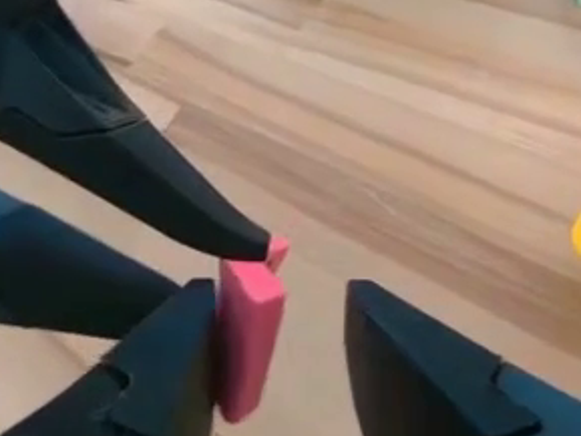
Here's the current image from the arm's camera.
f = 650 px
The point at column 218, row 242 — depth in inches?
4.6 inches
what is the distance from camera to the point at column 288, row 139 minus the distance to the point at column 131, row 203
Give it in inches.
8.4 inches
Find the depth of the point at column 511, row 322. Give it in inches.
10.4 inches
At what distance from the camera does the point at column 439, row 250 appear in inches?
11.2 inches
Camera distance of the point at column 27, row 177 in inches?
14.0 inches
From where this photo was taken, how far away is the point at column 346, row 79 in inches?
13.2 inches
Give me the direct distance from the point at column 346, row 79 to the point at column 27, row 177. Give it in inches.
7.2 inches
